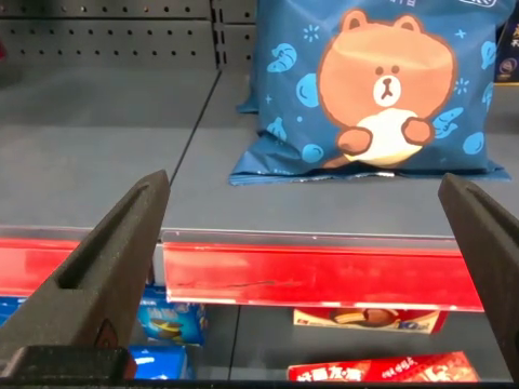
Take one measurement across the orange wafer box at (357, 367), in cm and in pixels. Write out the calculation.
Physical span ≈ 25.1 cm
Endpoints: (289, 367), (473, 367)
Span in the image = 473 - 289 = 184 px
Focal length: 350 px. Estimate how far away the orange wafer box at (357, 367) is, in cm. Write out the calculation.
Distance = focal length * physical span / span in the image = 350 * 25.1 / 184 = 47.7 cm
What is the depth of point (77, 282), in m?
0.078
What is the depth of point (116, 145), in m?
0.320
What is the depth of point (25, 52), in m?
0.455
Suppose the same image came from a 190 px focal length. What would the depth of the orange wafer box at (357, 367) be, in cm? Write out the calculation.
Distance = focal length * physical span / span in the image = 190 * 25.1 / 184 = 25.9 cm
